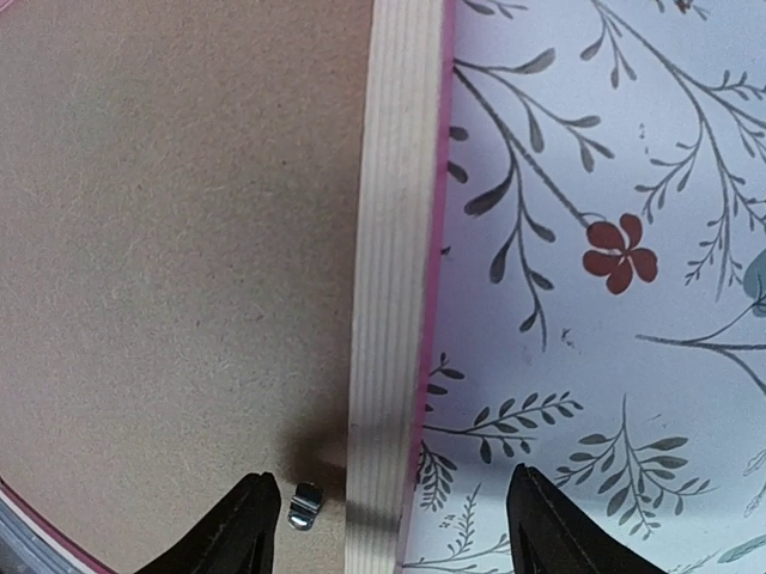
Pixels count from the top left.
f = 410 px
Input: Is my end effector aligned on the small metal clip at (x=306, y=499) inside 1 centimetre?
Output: Nope.
